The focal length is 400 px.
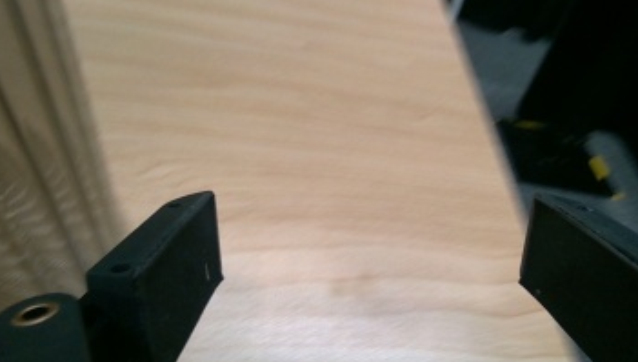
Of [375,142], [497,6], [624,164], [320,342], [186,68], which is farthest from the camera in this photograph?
[497,6]

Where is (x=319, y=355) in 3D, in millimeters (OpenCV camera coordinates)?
(0, 60, 136)

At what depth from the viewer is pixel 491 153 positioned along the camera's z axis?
22.5 cm

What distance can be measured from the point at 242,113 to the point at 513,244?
15.4cm

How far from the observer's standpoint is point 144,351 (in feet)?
0.210

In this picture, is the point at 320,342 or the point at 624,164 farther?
the point at 624,164

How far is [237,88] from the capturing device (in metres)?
0.235

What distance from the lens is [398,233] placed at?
0.177m

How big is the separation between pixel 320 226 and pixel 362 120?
82mm

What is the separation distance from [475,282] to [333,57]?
0.179m

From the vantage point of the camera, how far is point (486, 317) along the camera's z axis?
15.4cm

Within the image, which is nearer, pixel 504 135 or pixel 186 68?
pixel 186 68

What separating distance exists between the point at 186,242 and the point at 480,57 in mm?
1843

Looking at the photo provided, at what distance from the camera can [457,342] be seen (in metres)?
0.145

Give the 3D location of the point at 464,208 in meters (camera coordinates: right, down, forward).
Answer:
(0.072, 0.014, 0.193)

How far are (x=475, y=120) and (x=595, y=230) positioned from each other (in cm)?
18.8

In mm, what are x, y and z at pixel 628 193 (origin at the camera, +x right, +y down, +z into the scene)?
(908, 37, 1113)

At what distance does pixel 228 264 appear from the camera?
15.5cm

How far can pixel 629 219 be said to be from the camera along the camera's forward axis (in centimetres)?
105.2

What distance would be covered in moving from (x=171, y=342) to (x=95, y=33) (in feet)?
0.820

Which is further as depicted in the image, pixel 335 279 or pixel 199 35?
pixel 199 35

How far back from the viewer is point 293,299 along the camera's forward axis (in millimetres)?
149

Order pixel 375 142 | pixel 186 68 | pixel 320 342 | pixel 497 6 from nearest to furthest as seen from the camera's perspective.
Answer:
1. pixel 320 342
2. pixel 375 142
3. pixel 186 68
4. pixel 497 6
